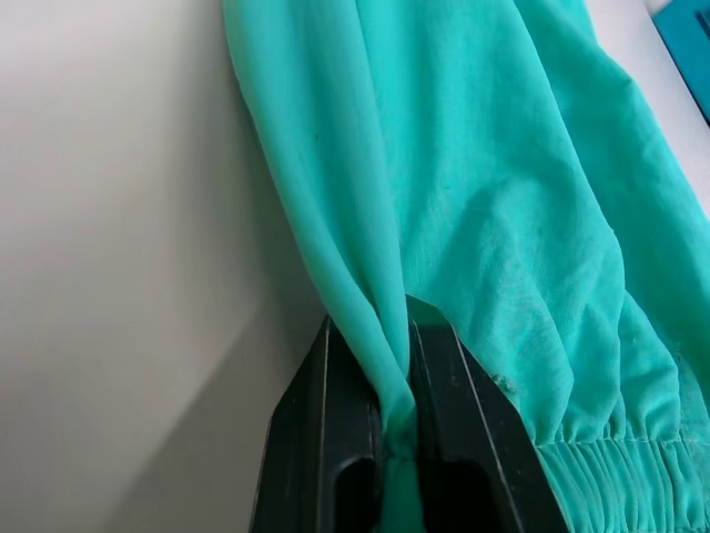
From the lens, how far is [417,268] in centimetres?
9.8

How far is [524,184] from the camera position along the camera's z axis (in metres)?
0.115

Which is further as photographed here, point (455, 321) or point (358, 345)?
point (455, 321)

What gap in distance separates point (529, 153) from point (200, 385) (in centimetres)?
10.0

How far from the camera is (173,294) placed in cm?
7.9

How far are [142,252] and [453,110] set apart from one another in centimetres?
8.0

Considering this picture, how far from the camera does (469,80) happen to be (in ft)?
0.376

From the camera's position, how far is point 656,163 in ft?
0.470

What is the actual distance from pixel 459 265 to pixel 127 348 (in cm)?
6.9

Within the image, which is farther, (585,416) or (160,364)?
(585,416)

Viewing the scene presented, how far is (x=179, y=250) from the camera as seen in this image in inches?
3.20

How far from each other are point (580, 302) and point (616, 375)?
0.83 inches

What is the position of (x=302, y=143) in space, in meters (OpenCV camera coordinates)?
(-0.009, -0.021, 0.076)

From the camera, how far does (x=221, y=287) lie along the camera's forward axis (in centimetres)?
8.3

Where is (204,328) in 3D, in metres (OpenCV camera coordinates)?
(-0.028, 0.012, 0.080)

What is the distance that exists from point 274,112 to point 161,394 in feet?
0.172

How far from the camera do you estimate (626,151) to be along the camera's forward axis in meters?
0.144

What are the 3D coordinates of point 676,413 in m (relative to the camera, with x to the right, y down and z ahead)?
(0.087, 0.041, 0.117)

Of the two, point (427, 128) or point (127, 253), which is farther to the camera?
point (427, 128)

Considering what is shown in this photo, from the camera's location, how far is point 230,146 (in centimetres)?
9.2

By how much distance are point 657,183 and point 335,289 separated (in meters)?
0.130
